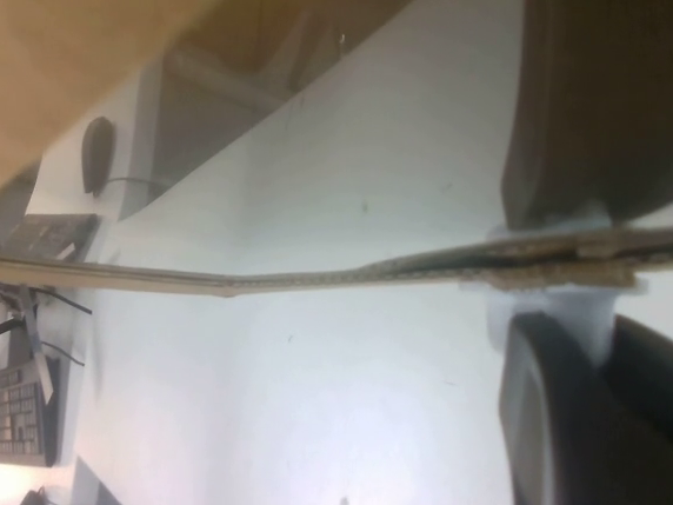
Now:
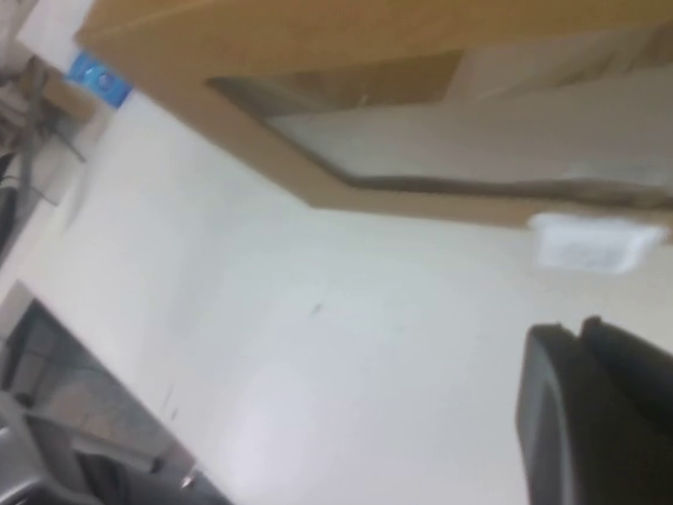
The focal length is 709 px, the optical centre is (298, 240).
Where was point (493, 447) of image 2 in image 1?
out of view
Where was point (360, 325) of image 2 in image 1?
out of view
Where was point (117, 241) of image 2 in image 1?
[142, 412]
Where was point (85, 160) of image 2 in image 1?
[91, 312]
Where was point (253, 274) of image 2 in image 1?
[271, 458]
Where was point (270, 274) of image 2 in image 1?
[286, 458]
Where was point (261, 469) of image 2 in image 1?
out of view
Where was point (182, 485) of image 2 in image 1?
out of view
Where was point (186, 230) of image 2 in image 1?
[196, 398]
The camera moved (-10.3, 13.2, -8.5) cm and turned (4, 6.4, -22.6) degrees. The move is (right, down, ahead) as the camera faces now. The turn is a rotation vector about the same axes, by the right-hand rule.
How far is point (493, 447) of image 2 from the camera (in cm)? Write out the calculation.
In image 1: out of view, so can't triangulate
Depth: about 36.5 cm
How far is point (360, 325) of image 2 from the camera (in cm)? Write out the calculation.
In image 1: out of view, so can't triangulate
Depth: about 46.8 cm
